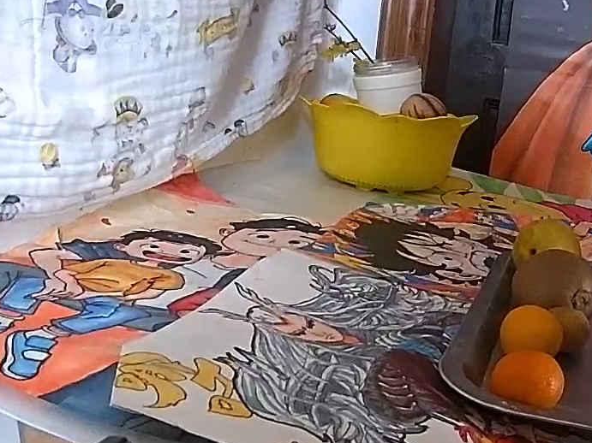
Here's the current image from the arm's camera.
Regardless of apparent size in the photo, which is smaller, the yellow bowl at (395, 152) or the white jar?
white jar

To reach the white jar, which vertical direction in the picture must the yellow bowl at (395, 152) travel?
up

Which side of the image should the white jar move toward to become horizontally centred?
left

